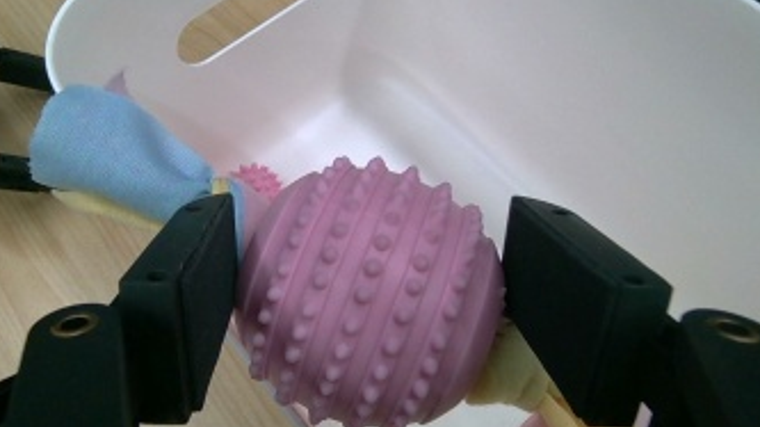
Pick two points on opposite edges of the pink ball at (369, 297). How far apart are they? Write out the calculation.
Real size: about 5.0 cm
Endpoints: (246, 259), (494, 337)
Size in the image = sqrt((494 - 246)^2 + (337 - 259)^2) = 260 px
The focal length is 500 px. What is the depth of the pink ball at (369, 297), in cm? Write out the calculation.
Depth = focal length * real size / size in the image = 500 * 5.0 / 260 = 9.6 cm
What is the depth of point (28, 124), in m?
0.312
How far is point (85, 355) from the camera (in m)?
0.060
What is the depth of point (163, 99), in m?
0.215
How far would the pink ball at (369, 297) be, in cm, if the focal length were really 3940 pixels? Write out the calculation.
Depth = focal length * real size / size in the image = 3940 * 5.0 / 260 = 75.8 cm
